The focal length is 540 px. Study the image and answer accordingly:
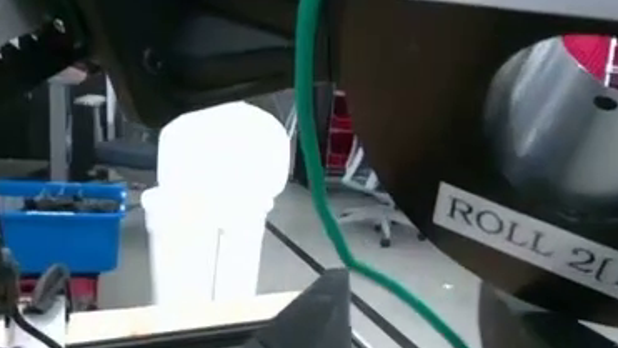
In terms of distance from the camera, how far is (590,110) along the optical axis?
78mm

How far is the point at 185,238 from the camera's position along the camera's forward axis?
184.7 centimetres

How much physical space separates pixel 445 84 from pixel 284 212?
4099 mm

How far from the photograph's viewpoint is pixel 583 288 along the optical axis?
73 mm

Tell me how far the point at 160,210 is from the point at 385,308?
1.219 metres

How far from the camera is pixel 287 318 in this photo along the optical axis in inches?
3.19

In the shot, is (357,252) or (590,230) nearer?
(590,230)

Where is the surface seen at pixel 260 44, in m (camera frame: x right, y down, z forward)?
(-0.009, -0.026, 0.111)

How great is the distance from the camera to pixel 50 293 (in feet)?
2.104

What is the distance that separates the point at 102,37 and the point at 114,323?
589mm

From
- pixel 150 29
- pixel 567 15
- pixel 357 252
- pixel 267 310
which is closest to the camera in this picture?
pixel 567 15

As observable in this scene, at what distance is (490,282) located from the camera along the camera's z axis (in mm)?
84

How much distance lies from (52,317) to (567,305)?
24.64 inches

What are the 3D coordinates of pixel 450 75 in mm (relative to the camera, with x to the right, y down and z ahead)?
(18, -12, 67)

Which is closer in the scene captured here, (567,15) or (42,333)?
(567,15)

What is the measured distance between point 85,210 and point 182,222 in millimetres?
334

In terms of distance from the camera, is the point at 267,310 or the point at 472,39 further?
the point at 267,310

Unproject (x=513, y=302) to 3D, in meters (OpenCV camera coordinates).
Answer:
(0.034, 0.021, 0.085)

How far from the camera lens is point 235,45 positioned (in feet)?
0.371

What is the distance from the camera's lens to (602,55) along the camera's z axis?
254.4 centimetres

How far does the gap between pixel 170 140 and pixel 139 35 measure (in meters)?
1.660

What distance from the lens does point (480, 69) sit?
64 mm

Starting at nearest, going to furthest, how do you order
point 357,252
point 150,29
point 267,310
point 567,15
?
point 567,15, point 150,29, point 267,310, point 357,252
